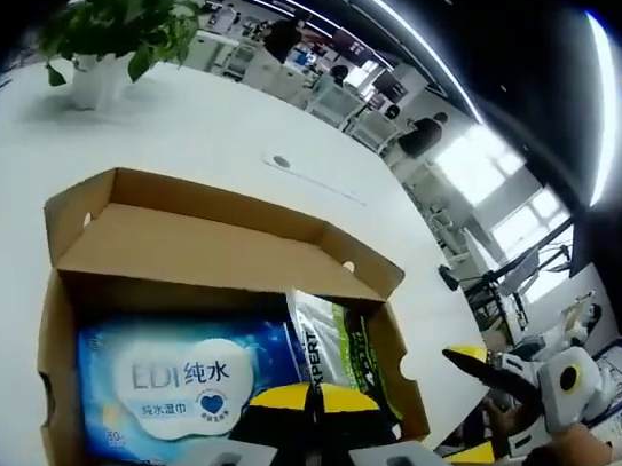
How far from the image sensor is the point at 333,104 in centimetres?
231.6

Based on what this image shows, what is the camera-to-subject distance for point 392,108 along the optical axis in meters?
2.787

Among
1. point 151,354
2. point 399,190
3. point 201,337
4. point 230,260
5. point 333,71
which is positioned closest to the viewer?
point 151,354

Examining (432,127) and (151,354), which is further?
(432,127)

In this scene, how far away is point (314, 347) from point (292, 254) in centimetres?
16.0

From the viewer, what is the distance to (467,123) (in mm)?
4197

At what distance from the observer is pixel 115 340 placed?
4.64 inches

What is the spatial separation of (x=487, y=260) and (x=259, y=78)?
117.90 inches

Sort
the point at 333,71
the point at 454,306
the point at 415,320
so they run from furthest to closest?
the point at 333,71
the point at 454,306
the point at 415,320

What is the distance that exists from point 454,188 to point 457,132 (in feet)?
4.918

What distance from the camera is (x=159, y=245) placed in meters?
0.160

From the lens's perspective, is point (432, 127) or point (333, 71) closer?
point (333, 71)

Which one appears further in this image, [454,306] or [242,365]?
[454,306]

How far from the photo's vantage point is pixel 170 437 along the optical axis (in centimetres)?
9.6

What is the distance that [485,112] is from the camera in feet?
12.234

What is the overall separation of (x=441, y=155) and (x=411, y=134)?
7.265ft

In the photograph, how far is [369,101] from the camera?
310.1cm

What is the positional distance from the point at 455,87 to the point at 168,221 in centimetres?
575.2

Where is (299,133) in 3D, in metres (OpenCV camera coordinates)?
(-0.037, -0.318, 0.719)

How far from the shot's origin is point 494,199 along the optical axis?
3.573 m

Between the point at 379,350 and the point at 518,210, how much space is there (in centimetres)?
474.5

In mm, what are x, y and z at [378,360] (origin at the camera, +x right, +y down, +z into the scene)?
(69, 127, 214)

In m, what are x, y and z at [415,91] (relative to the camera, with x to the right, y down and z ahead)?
(2.484, -3.633, 4.831)
